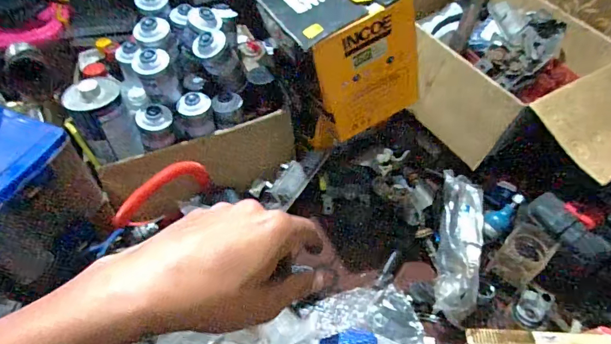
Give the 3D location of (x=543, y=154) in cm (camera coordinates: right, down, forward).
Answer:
(40.9, -3.0, 70.6)

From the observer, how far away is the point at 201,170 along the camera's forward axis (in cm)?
73.0

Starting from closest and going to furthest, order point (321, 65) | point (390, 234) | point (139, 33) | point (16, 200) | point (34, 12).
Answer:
1. point (16, 200)
2. point (321, 65)
3. point (139, 33)
4. point (390, 234)
5. point (34, 12)

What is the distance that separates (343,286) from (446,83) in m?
0.44

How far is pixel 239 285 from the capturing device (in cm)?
21.3

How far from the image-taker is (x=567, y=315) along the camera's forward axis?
71.2cm

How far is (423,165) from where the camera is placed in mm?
832

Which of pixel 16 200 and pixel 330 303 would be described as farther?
pixel 330 303

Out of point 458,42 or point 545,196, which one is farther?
point 458,42

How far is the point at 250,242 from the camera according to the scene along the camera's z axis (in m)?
0.22

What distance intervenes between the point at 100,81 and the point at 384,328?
653 millimetres

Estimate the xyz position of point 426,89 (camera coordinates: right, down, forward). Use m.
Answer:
(0.245, -0.166, 0.826)

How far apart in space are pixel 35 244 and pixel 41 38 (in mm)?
569

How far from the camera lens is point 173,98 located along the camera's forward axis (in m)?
0.73

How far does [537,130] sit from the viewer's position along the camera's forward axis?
0.69 meters

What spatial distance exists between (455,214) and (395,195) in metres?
0.12

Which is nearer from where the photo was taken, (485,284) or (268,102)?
(485,284)

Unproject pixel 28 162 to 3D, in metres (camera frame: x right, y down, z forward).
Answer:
(-0.374, -0.012, 0.525)

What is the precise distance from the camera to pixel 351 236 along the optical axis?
2.659 feet

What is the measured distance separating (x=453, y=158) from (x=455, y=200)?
0.10 meters

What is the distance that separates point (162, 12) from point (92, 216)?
0.44 m

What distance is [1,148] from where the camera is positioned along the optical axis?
528 millimetres

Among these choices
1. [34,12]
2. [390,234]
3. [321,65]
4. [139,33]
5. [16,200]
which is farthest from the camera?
[34,12]
